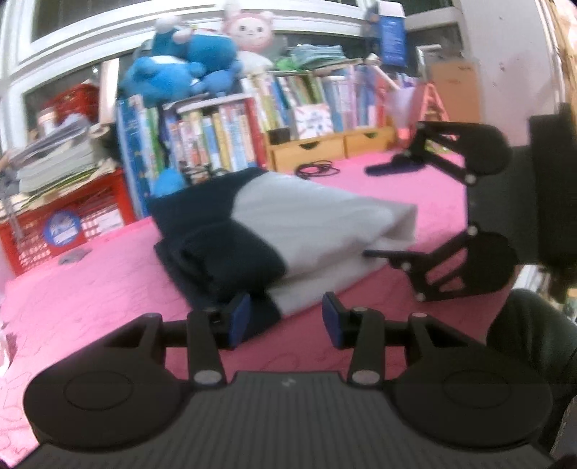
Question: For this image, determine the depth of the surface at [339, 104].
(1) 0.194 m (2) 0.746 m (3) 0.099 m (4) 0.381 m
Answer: 2

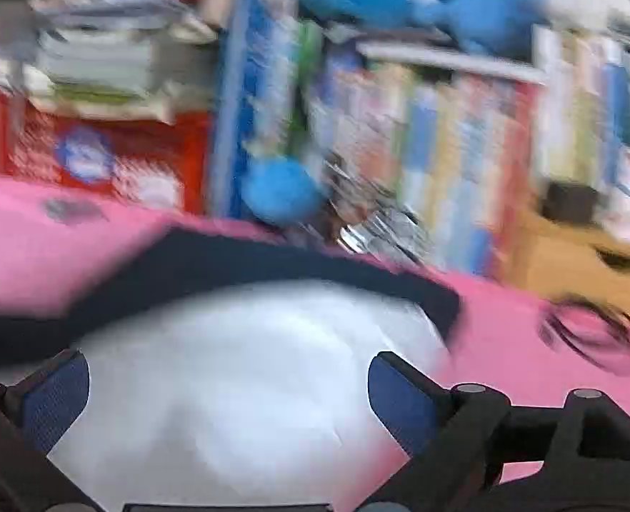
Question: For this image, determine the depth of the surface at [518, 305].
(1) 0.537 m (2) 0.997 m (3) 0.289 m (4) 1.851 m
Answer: 1

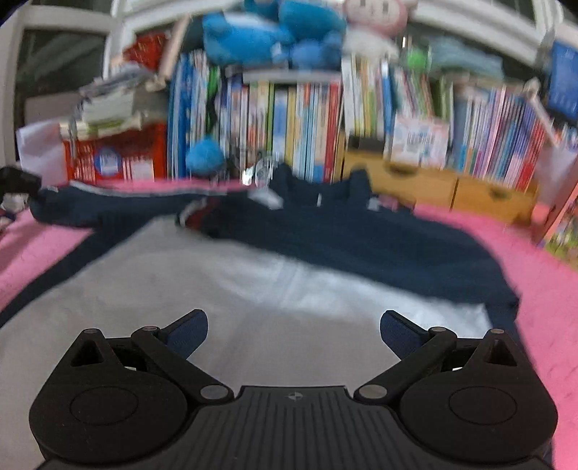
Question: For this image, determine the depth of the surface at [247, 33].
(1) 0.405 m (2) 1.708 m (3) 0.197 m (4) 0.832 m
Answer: 1

